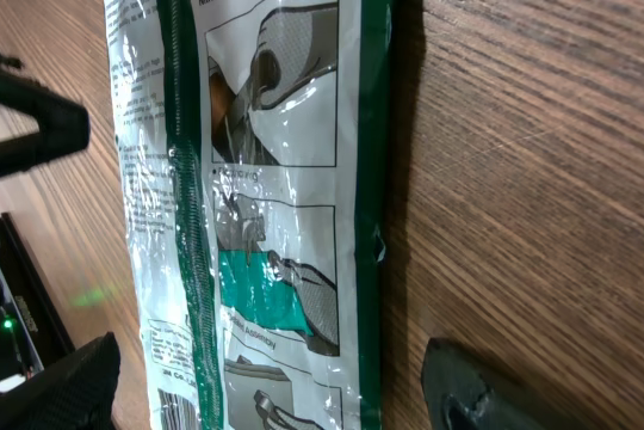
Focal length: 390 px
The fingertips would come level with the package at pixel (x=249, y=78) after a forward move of 4 centimetres.
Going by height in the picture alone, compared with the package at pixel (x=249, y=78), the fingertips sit lower.
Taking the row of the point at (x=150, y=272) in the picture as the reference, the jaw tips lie below it.
